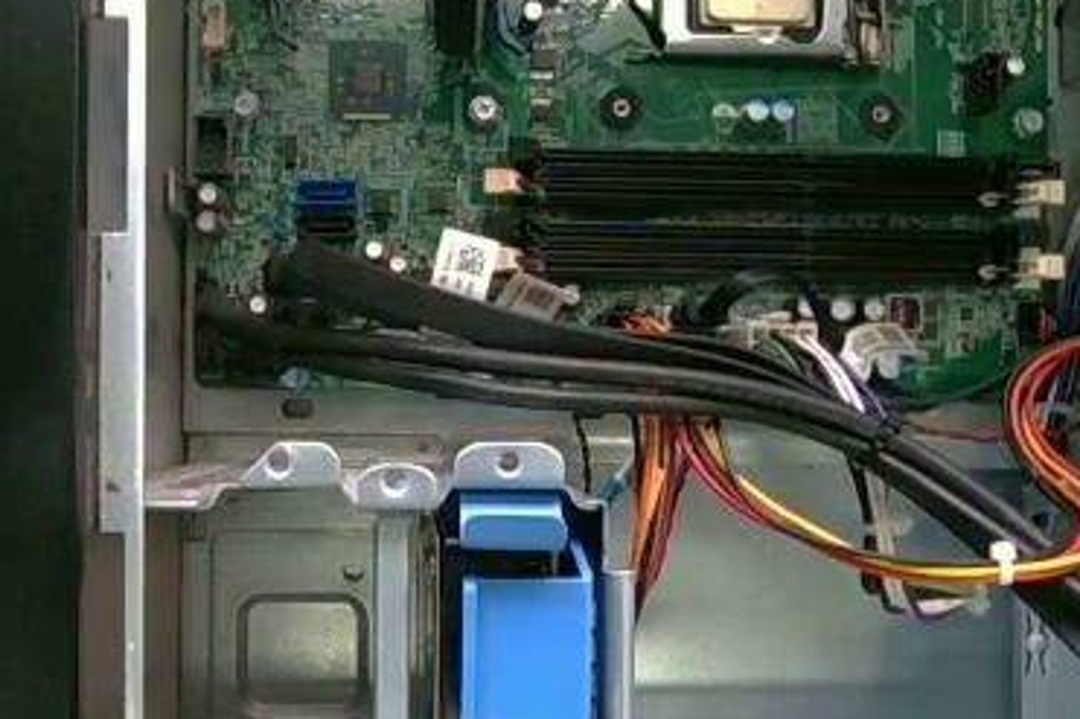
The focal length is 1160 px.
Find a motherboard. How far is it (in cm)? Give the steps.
Position in the image: (598, 7)
Edge pixels: (196, 43), (1046, 43)
Size in the image = 1046 − 196 = 850 px
Actual size ≈ 24.3 cm
Distance = focal length × actual size / size in the image = 1160 × 24.3 / 850 = 33.2 cm
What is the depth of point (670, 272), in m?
0.32
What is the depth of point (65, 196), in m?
0.16
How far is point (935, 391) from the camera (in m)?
0.33
